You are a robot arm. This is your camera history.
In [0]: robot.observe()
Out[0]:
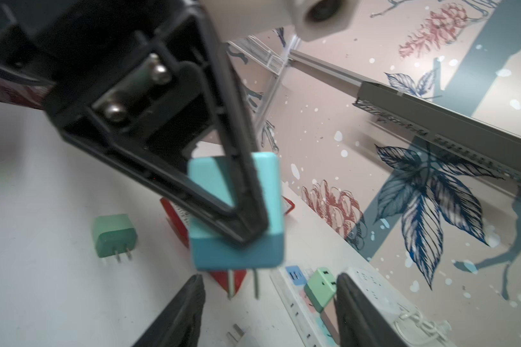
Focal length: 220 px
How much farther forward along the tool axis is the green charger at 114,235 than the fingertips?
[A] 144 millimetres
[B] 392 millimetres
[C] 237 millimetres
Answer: A
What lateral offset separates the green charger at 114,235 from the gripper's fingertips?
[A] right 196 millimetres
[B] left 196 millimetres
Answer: B
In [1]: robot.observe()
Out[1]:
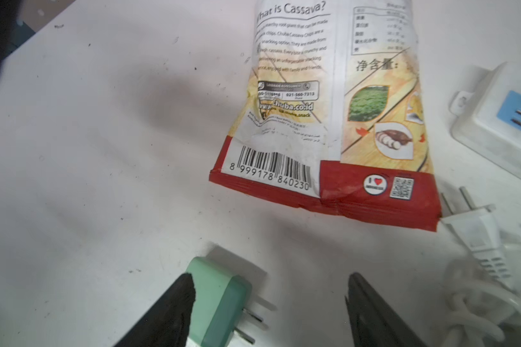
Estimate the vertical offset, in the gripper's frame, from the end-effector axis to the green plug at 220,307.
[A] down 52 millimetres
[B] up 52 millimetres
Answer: A
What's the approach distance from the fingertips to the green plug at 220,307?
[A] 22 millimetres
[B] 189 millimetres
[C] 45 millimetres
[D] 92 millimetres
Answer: A
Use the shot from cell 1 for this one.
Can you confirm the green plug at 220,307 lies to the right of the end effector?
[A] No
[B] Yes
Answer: A
